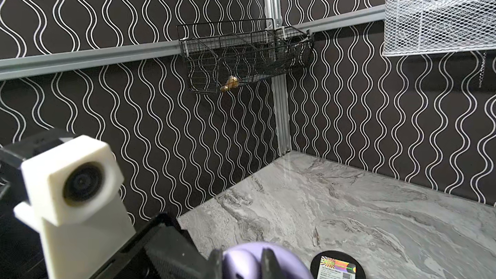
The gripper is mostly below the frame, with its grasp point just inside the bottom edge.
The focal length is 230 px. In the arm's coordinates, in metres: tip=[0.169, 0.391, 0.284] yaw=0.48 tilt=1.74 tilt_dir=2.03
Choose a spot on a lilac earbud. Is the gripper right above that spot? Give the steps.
Lilac earbud: pixel (240, 273)
Spot straight below the gripper: (244, 264)
Gap right in the image ≈ 0.000 m
Gap up in the image ≈ -0.013 m
Image right, in the arm's axes = (cos(yaw), sin(yaw)) = (cos(0.48), sin(0.48)) = (0.887, 0.462)
Image up, in the arm's axes = (-sin(yaw), cos(yaw)) = (-0.462, 0.887)
Move = gap right × image right + gap up × image up = 0.000 × (0.887, 0.462) + (-0.013) × (-0.462, 0.887) = (0.006, -0.012) m
Goal = tip + move = (0.169, 0.391) + (0.006, -0.012) = (0.175, 0.379) m
Length of the move = √(0.006² + (-0.012)²) = 0.013 m
Lined up (within 0.02 m)? 0.013 < 0.02, so yes
